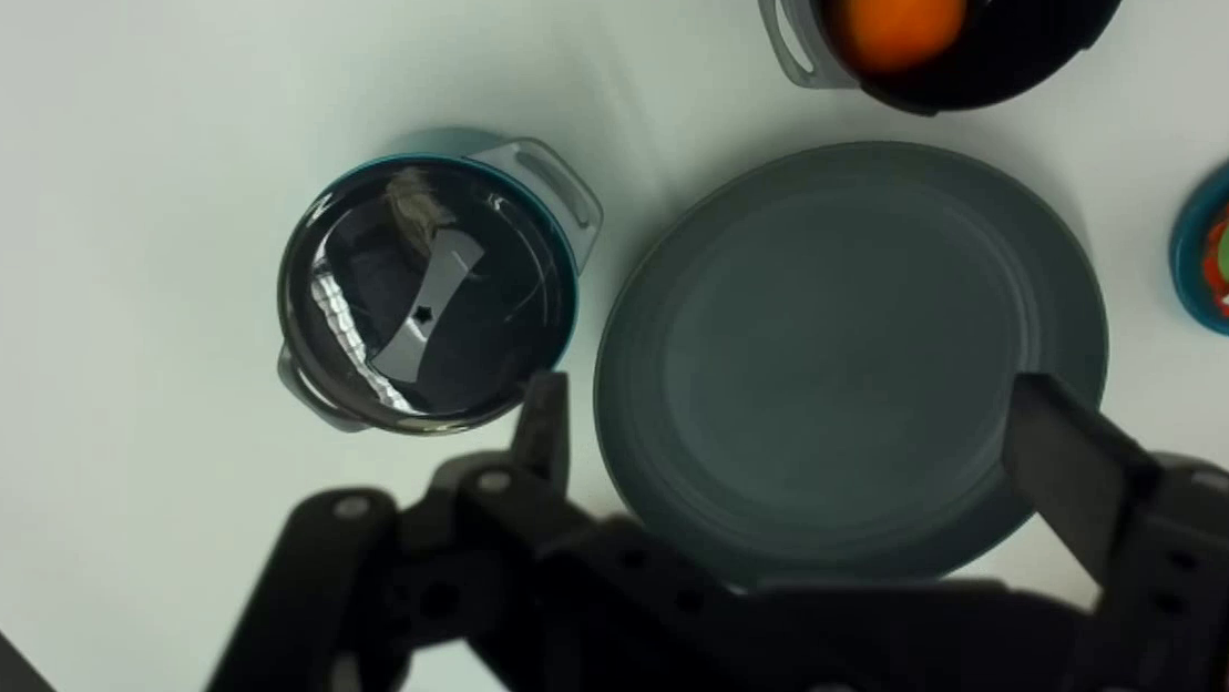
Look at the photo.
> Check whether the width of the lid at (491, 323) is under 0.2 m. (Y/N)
Y.
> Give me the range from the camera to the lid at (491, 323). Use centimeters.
The camera is 32.0 cm from the lid at (491, 323).
